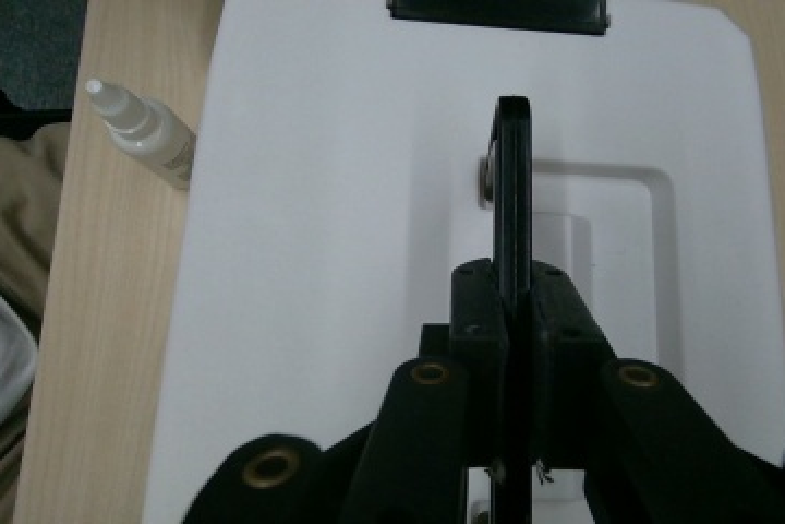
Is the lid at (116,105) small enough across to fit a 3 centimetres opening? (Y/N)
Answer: Y
